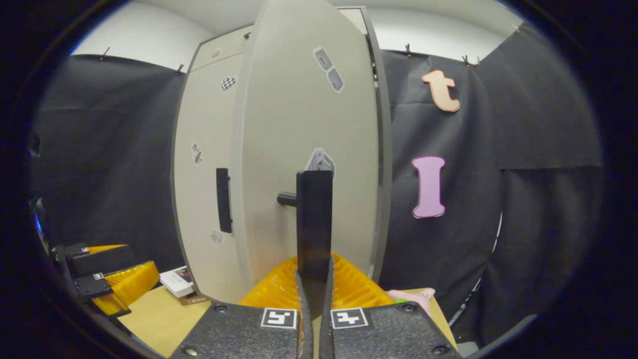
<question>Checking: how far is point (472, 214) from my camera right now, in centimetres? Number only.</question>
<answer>71</answer>
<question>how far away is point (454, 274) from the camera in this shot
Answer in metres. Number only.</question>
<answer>0.73</answer>
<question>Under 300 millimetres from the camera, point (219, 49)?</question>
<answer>No</answer>
